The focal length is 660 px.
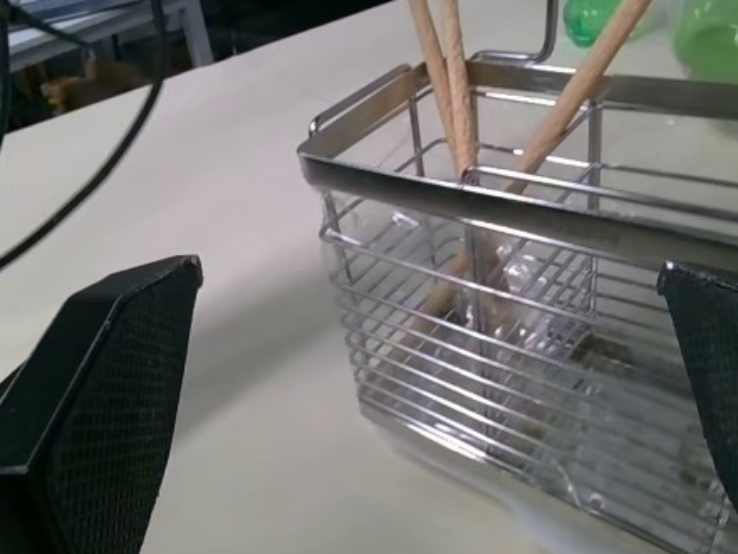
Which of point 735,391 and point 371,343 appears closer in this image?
point 735,391

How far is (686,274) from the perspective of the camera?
0.095 meters

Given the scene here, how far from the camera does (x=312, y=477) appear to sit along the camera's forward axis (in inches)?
11.28

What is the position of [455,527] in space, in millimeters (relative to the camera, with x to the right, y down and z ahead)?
(33, 95, 258)

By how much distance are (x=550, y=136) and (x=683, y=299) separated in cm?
14.1

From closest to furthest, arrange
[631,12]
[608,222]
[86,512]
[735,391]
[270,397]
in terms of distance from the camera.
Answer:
1. [86,512]
2. [735,391]
3. [608,222]
4. [631,12]
5. [270,397]

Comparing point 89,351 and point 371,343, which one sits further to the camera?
point 371,343

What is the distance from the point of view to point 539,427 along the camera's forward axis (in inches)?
9.12

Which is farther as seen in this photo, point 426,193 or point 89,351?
point 426,193

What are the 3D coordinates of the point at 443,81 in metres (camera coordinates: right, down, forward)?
(0.028, -0.073, 0.247)

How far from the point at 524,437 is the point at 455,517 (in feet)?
0.157

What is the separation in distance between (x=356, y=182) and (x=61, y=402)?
0.146m

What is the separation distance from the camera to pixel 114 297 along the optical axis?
0.242 feet

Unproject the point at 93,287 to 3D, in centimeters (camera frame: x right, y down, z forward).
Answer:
(-3.3, 0.1, 7.8)

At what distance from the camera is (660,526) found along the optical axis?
223 mm

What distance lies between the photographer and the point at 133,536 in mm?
74

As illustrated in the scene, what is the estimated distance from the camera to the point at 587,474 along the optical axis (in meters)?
0.231

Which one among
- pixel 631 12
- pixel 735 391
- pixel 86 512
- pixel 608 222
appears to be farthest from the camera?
pixel 631 12

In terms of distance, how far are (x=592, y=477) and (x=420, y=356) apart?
7.0 cm

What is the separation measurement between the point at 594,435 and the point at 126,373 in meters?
0.184

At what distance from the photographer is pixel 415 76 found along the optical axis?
248mm

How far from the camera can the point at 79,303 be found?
0.239 feet
